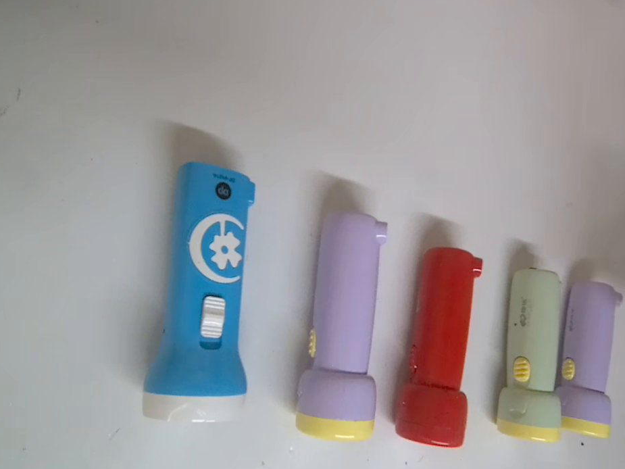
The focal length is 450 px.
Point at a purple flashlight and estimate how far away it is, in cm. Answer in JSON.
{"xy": [338, 389], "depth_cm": 24.7}
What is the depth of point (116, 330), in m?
0.225
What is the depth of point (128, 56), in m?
0.227
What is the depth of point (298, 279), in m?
0.276
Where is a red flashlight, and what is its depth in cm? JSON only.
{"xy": [428, 415], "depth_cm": 28.5}
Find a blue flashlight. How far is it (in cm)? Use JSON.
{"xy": [194, 389], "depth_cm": 20.2}
